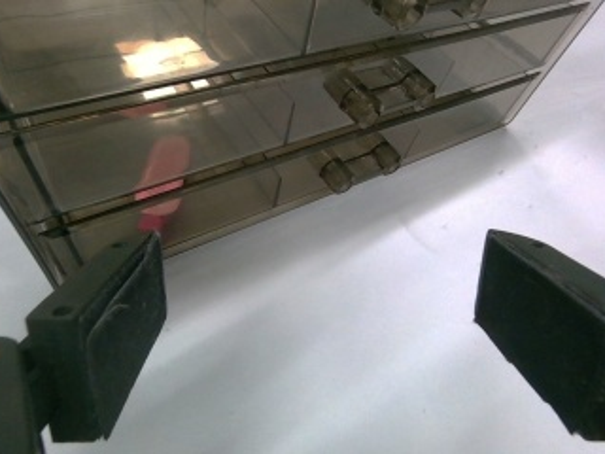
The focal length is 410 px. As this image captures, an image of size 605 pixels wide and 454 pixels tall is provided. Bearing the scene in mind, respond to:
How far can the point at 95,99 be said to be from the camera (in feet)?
0.283

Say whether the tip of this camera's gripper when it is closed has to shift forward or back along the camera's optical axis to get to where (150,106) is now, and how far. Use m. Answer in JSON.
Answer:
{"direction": "back", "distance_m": 0.018}

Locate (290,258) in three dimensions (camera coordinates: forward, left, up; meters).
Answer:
(0.158, 0.005, -0.012)

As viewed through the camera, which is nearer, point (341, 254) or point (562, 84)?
point (341, 254)

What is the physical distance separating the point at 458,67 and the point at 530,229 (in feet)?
0.276

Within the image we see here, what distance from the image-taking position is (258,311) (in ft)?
0.471

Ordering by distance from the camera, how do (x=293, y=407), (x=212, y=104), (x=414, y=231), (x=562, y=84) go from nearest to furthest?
1. (x=212, y=104)
2. (x=293, y=407)
3. (x=414, y=231)
4. (x=562, y=84)

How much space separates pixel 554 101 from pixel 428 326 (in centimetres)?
19.3

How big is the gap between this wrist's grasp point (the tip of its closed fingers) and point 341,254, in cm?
5.2

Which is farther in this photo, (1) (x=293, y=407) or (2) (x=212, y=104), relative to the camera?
(1) (x=293, y=407)

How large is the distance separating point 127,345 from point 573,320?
7.9 cm

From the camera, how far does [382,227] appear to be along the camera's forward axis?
176 millimetres

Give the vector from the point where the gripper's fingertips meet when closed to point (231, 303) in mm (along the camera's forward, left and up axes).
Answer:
(29, 29, -19)

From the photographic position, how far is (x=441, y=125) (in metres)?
0.191

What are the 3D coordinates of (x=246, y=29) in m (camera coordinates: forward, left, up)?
(0.095, 0.013, 0.046)

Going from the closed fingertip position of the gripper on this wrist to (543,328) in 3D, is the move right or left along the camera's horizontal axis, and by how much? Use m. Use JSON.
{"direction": "right", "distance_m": 0.041}

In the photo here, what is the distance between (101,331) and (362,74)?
10.6 cm

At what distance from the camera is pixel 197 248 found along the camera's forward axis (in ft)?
0.498

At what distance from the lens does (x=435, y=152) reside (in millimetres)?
210

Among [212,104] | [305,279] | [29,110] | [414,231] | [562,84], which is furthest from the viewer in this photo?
[562,84]

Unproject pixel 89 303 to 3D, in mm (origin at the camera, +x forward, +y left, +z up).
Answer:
(62, 33, -12)

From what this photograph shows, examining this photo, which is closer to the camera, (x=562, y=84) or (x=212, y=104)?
(x=212, y=104)

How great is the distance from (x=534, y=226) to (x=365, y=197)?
0.081 meters

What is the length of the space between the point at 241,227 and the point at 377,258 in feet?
0.183

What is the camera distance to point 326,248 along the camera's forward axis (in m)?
0.164

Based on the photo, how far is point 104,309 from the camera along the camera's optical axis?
0.066 meters

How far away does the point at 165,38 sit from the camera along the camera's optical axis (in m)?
0.085
